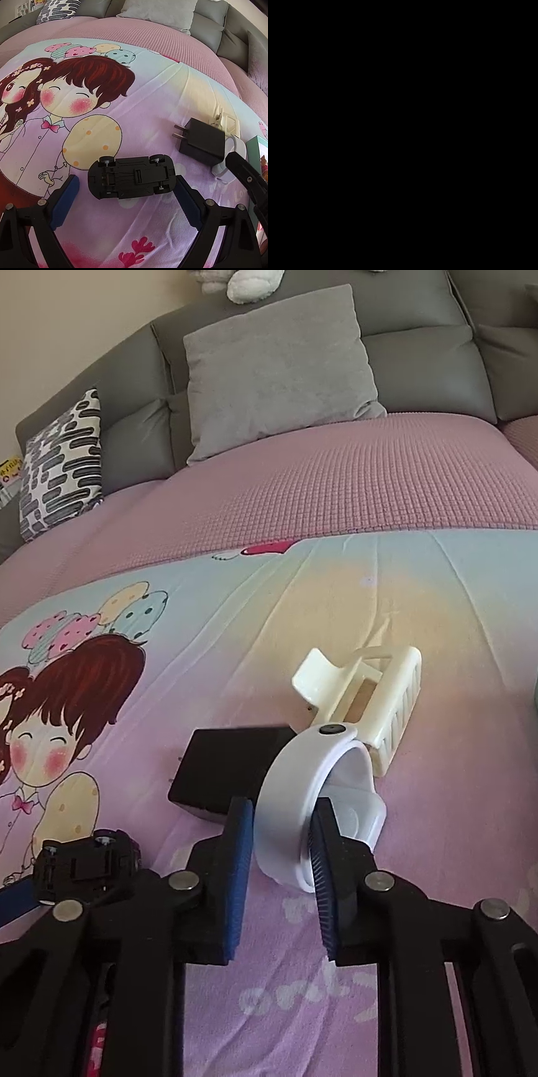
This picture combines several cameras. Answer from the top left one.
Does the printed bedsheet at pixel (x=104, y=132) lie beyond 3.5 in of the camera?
Yes
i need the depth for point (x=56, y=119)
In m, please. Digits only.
0.129
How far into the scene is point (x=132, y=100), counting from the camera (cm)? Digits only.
15.7
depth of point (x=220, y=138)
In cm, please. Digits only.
11.8
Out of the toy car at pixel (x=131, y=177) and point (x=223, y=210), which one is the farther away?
toy car at pixel (x=131, y=177)
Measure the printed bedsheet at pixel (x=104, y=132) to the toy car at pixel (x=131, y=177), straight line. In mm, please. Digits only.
58
